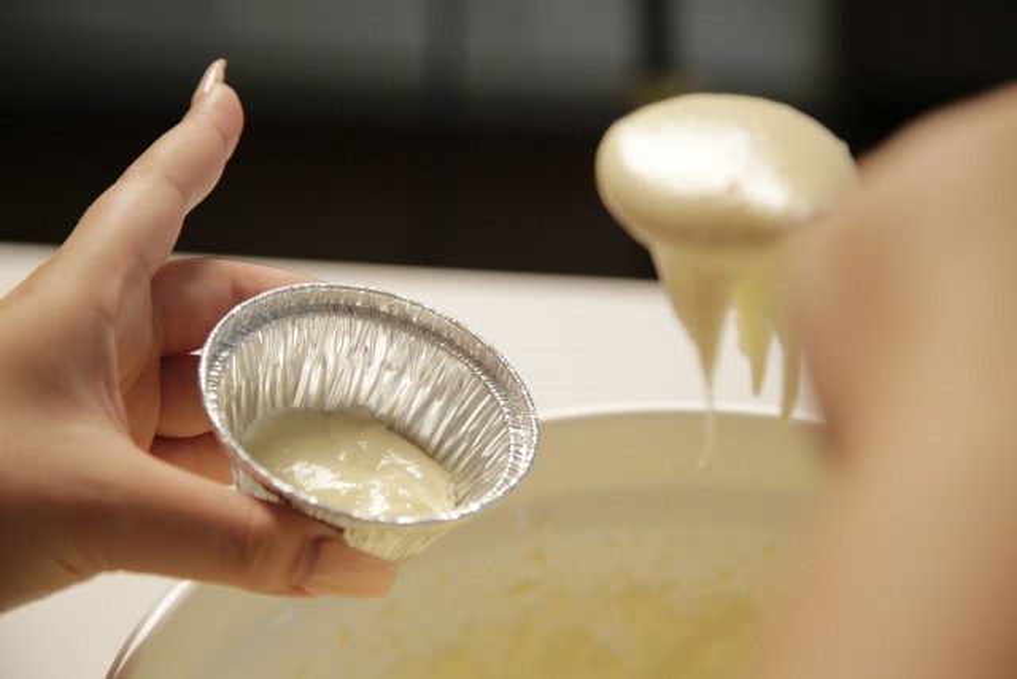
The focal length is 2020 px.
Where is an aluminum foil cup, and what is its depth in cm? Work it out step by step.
Position in the image: (382, 382)
Edge pixels: (207, 341), (534, 452)
Size in pixels = √((534 − 207)² + (452 − 341)²) = 345 px
Physical size ≈ 7.1 cm
Depth = focal length × physical size / size in pixels = 2020 × 7.1 / 345 = 41.6 cm
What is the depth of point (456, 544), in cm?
47.6
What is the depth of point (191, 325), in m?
0.445
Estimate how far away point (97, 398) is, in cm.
37.0
